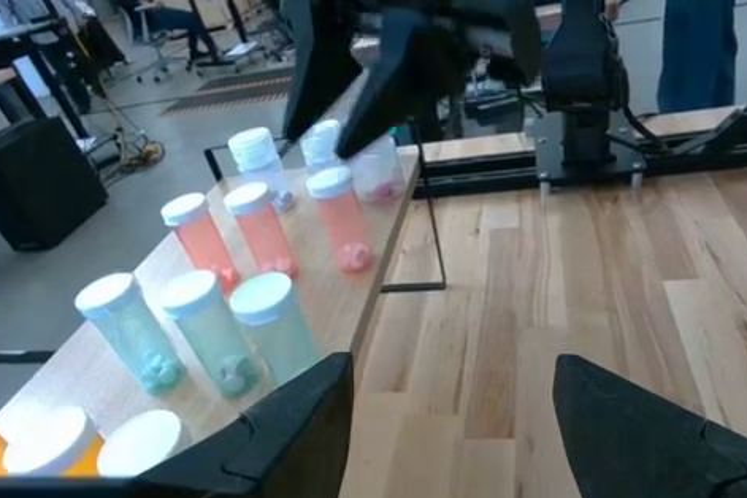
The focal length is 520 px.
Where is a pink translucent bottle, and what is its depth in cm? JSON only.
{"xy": [330, 184], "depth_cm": 30.0}
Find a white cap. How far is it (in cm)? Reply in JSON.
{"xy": [151, 436], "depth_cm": 16.3}
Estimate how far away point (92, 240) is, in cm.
288.4
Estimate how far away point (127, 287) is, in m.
0.244
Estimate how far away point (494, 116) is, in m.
2.680
